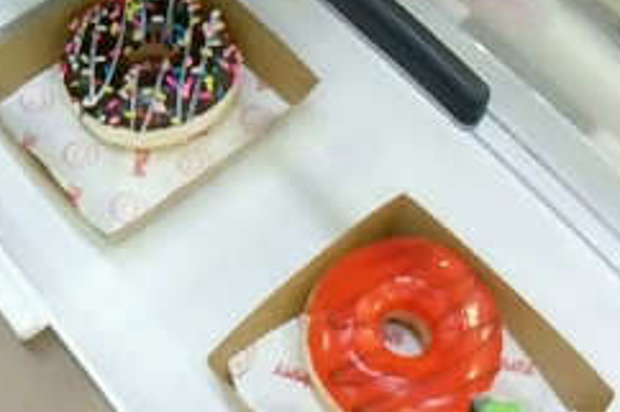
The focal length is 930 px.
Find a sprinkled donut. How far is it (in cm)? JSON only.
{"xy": [149, 57], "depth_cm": 47.7}
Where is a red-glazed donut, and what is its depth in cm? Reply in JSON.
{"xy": [395, 395], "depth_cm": 38.9}
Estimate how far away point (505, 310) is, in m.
0.42
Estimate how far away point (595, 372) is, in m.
0.39
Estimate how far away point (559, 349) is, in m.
0.41
